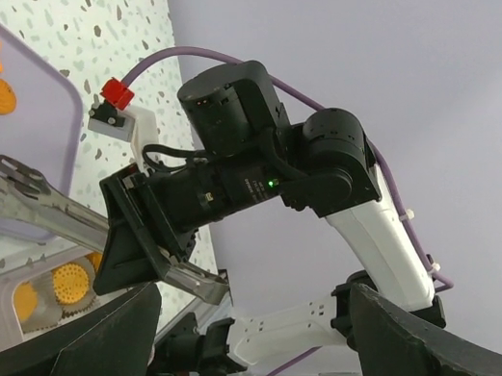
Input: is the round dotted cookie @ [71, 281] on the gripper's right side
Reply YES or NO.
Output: NO.
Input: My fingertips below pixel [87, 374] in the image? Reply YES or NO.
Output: NO.
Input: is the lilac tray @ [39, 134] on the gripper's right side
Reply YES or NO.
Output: NO.
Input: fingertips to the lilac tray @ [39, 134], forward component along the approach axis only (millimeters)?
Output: 302
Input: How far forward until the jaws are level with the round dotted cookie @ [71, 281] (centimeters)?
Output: 17.2
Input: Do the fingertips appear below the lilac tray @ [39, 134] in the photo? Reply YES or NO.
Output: YES.
